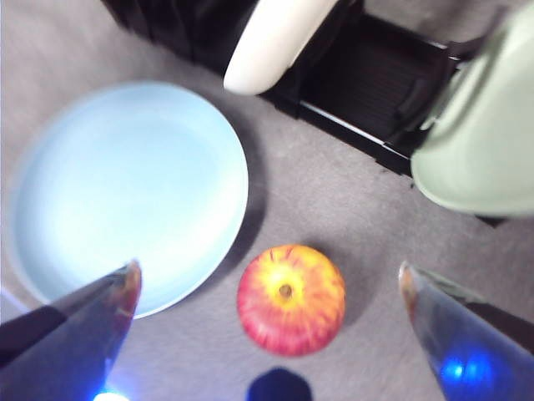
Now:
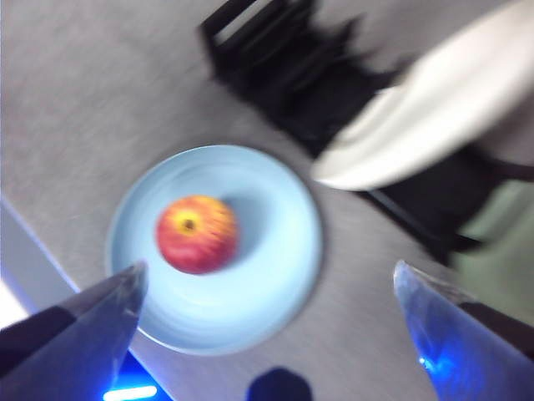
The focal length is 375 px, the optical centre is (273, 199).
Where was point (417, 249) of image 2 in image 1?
[366, 163]
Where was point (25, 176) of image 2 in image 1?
out of view
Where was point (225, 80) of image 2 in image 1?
[126, 25]
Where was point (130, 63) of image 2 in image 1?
[30, 29]
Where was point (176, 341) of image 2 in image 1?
hidden
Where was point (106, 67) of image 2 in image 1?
[6, 39]
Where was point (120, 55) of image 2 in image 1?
[20, 25]
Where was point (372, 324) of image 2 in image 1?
hidden
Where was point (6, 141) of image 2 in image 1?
out of view
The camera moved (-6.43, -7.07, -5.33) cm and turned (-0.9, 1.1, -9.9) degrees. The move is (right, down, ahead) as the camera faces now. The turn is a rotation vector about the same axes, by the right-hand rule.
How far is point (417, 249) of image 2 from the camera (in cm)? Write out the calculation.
Match in image 1: (366, 163)
Lens distortion: small
Without the rotation = (366, 163) rotated by (0.9, -1.1, 9.9) degrees = (364, 173)
Disparity in y = 173 - 249 = -76 px
Pixels from centre = 173 - 199 = -26 px
Depth = (focal length * move down - pixels from centre * move ahead) / disparity = (375 * (-7.07) - (-26) * (-5.33)) / (-76) = (-2651.25 - 138.58) / (-76) = -2789.83 / (-76) = 36.7 cm
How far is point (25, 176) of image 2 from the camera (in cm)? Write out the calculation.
Match in image 1: out of view, so can't triangulate
Depth: about 41.6 cm
